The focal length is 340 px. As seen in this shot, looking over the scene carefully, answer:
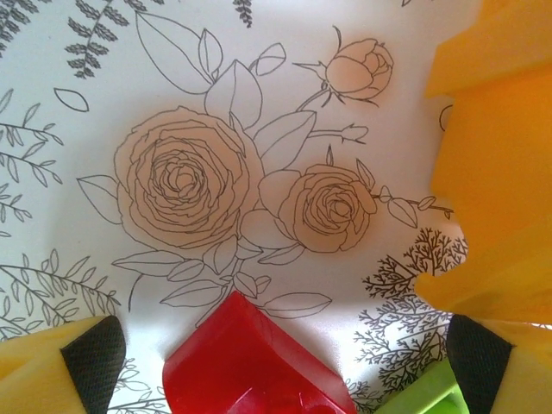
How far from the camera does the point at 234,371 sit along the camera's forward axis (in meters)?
0.087

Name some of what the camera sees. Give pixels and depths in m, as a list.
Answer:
- lime lego (423,392): 0.104 m
- red lego (250,366): 0.086 m

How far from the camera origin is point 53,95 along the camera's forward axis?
87 millimetres

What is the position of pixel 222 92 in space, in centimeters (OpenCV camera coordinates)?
(-1.5, -3.1, 9.1)

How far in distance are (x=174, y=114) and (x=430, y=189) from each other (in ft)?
0.253

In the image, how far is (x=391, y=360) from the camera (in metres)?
0.108

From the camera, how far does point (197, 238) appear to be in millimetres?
96

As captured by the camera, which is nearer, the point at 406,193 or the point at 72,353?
the point at 72,353

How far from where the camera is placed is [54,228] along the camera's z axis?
92 millimetres

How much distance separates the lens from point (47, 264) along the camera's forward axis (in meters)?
0.093

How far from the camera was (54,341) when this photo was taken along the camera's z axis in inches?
2.96

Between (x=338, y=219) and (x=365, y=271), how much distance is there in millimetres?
18

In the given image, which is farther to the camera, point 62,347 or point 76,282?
point 76,282

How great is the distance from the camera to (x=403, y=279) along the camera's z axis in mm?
104

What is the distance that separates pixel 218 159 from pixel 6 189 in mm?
57

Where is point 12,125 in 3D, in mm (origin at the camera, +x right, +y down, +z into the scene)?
(-70, -21, 87)

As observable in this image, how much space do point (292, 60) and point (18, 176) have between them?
0.262ft
